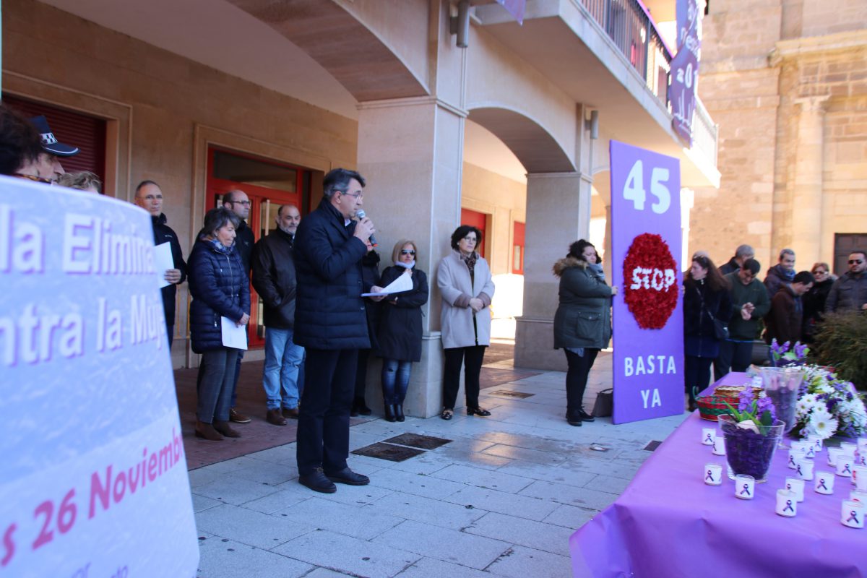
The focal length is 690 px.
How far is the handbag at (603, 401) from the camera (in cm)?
686.7
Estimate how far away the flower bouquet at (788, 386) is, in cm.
282.0
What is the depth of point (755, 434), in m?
2.268
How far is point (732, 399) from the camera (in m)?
3.281
